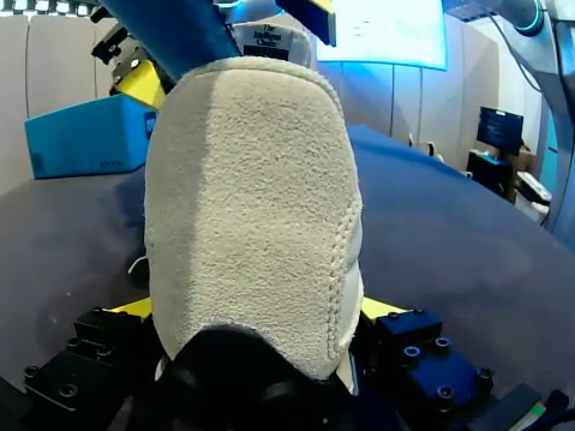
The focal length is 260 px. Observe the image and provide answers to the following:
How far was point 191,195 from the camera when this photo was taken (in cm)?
5.8

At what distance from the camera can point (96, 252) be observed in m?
0.175

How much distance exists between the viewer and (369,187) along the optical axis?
0.338 m

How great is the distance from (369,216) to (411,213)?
0.190 feet

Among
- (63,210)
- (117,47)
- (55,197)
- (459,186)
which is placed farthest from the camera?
(459,186)

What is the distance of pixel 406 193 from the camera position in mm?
321

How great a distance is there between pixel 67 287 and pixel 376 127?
7.657 ft

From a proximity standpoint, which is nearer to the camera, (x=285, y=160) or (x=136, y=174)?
(x=285, y=160)

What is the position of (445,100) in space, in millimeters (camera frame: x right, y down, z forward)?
(1490, -1009, 1825)

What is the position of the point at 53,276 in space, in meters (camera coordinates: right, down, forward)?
(-0.186, 0.055, 0.136)

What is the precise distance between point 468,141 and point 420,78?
2.747 feet

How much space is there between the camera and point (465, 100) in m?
1.812

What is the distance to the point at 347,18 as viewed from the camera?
1502 millimetres

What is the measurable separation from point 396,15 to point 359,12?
0.980 ft

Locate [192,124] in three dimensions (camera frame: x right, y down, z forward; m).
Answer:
(-0.023, -0.023, 0.057)

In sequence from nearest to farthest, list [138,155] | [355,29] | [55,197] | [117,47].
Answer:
[117,47] < [55,197] < [138,155] < [355,29]

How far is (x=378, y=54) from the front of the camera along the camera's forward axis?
1527 mm

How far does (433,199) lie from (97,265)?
386 mm

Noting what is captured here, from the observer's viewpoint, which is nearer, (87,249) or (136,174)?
(87,249)

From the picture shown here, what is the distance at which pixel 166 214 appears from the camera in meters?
0.060

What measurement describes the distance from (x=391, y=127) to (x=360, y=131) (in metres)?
1.487

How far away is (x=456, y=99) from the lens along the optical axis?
5.953 ft

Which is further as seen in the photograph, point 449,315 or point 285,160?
point 449,315
